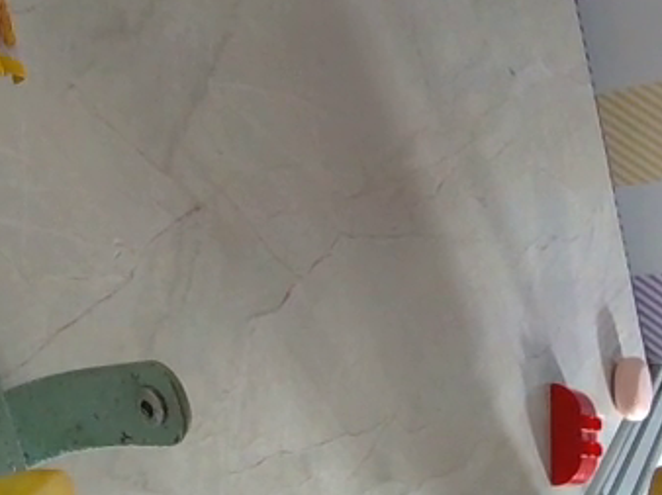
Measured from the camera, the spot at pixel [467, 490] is 39.1 cm away.
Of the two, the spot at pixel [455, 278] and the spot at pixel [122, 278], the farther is the spot at pixel [455, 278].
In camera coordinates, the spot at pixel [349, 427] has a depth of 31.7 cm.
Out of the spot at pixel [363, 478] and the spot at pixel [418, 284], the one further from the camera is the spot at pixel [418, 284].
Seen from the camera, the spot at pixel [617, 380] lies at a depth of 59.4 cm.
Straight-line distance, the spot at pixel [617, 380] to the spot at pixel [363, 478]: 34.4 cm.
